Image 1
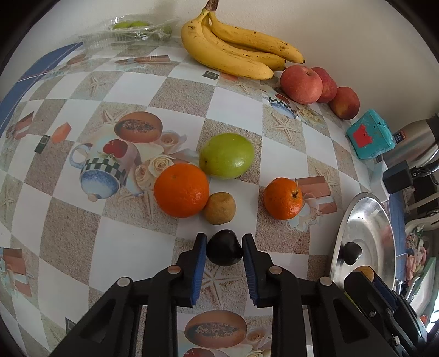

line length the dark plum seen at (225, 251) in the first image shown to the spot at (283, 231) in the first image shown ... 6.8 centimeters.
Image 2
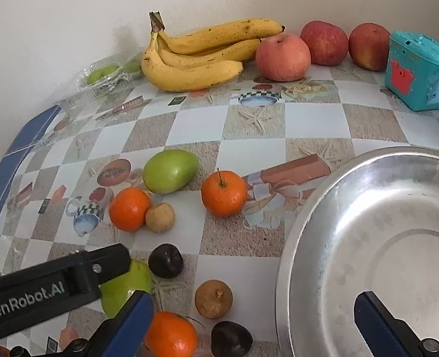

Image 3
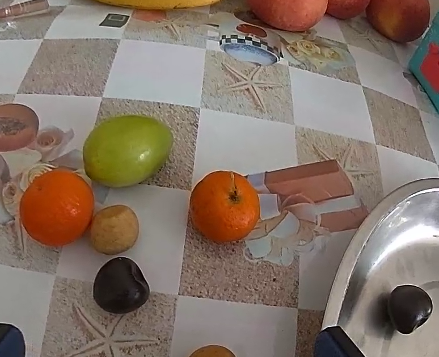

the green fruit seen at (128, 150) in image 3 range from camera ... 17.3 centimeters.
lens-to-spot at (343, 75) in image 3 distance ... 28.1 centimeters.
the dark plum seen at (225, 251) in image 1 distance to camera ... 11.4 centimeters.
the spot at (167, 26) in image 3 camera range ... 27.2 centimeters.
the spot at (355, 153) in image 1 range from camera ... 25.4 centimeters.
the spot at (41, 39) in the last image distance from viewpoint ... 24.7 centimeters.
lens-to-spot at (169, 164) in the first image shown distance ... 14.2 centimeters.
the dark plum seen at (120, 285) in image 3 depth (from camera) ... 15.0 centimeters.
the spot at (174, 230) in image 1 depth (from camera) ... 12.6 centimeters.
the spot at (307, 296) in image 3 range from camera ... 18.3 centimeters.
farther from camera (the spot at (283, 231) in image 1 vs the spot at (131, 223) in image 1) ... The spot at (283, 231) in image 1.
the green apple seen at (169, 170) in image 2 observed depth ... 21.3 centimeters.
